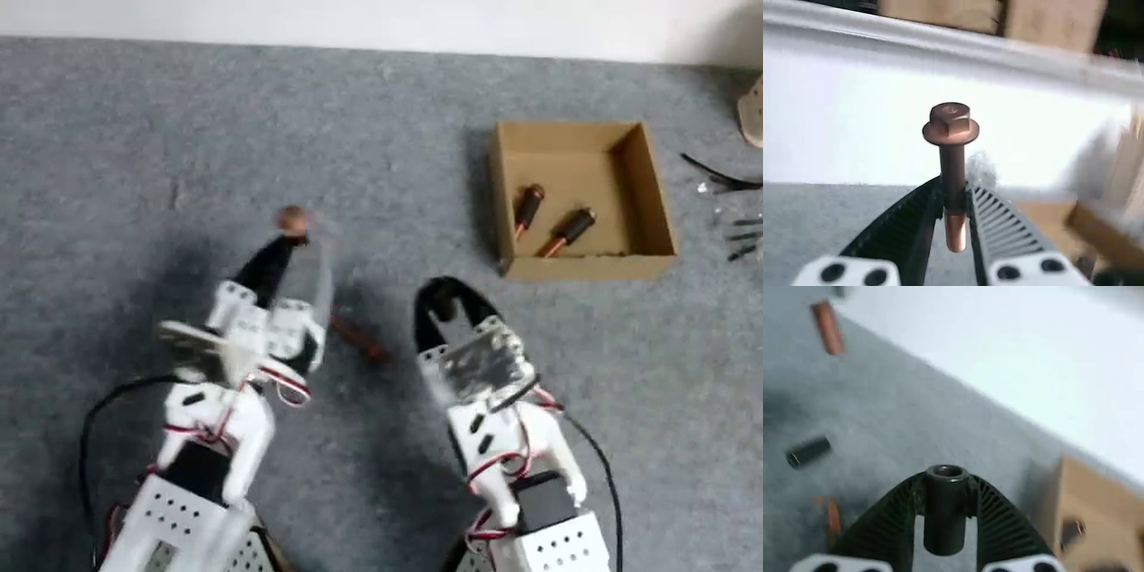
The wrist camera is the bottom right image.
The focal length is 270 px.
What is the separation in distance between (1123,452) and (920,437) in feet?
1.08

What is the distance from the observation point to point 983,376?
478 millimetres

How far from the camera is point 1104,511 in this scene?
33.4 centimetres

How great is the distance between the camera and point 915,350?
20.21 inches

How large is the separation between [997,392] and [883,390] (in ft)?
0.66

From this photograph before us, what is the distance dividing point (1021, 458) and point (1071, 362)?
17.1 cm

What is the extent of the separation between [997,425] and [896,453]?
0.18 metres

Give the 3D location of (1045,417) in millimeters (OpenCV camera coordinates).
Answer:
(146, -21, 462)

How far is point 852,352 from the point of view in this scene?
1.436 ft

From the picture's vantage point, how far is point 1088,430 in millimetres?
444

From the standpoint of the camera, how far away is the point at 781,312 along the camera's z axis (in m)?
0.46

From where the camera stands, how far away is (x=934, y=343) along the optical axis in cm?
49.0

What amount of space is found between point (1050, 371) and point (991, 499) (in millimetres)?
365

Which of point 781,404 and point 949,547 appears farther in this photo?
point 781,404

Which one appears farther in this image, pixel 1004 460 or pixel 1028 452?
pixel 1028 452

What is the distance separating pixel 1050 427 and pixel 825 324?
1.339 ft

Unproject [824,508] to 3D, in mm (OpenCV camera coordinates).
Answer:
(-111, 64, 218)

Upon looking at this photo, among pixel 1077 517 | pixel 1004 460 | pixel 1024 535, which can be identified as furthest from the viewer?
pixel 1004 460

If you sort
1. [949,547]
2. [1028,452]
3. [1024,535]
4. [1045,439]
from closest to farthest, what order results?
[1024,535] → [949,547] → [1028,452] → [1045,439]

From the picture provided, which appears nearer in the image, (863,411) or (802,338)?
(863,411)

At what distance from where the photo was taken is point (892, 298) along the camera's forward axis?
48.6cm

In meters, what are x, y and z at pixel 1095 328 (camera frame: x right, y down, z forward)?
(0.190, -0.142, 0.381)

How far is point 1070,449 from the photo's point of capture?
1.444 feet
